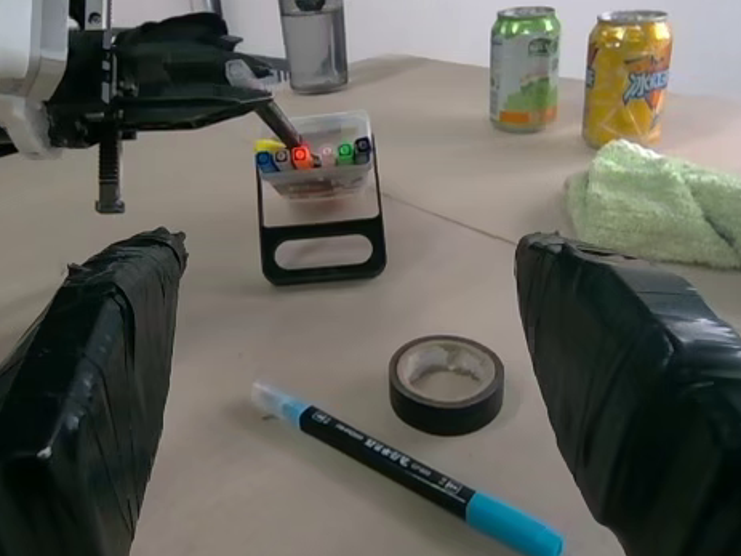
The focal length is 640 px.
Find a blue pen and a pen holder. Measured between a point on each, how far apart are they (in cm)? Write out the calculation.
Blue pen: pixel (485, 511), depth ≈ 22.4 cm
Pen holder: pixel (325, 199), depth ≈ 40.4 cm
Offset in the image plane ≈ 12.0 cm
Depth offset = 40.4 - 22.4 = 18.0 cm
Distance = √(offset in the image plane² + depth offset²) = √(12.0² + 18.0²) = 21.6 cm
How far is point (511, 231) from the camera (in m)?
0.42
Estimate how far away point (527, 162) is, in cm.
51.9
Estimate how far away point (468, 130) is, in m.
0.61
